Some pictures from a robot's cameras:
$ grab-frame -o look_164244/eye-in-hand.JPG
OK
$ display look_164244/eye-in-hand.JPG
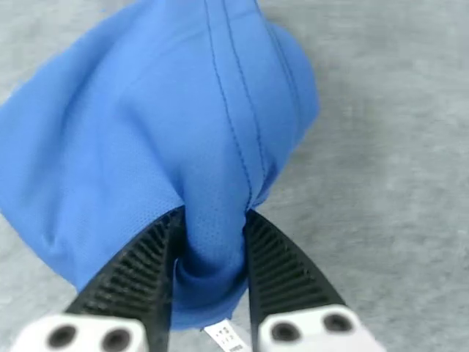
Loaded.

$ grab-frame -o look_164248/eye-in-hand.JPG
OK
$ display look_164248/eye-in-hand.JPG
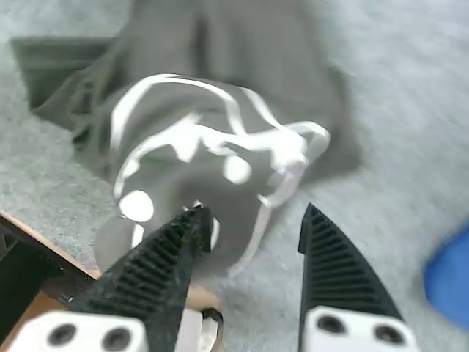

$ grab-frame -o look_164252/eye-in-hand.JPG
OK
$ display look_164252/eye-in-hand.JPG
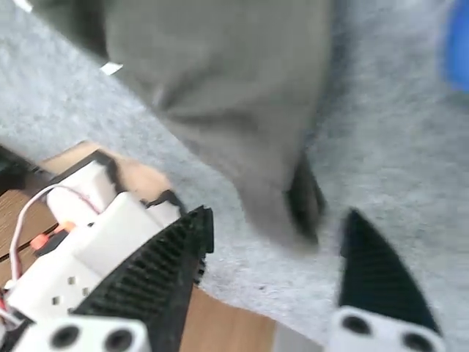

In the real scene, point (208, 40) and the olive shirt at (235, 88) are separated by 0.9 inches, point to point.
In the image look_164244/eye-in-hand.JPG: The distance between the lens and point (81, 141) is 6.2 inches.
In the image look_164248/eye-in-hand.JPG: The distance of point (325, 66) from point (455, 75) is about 2.9 inches.
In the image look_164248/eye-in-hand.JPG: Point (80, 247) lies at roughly 10.0 inches from the camera.
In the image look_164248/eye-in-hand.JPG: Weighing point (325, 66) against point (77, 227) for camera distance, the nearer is point (325, 66).
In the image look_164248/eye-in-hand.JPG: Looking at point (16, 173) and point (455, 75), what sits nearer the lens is point (455, 75).
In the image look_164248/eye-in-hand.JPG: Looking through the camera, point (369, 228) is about 9.3 inches away.
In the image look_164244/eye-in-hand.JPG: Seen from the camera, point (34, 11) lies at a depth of 6.9 inches.
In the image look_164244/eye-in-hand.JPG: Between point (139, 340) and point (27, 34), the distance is 6.8 inches.
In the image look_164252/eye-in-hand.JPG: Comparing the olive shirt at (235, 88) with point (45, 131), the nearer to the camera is the olive shirt at (235, 88).
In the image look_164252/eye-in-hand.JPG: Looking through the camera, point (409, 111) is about 5.4 inches away.
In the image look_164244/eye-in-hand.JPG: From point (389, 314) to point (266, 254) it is 5.9 inches.
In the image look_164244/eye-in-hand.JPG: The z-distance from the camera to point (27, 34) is 6.9 inches.
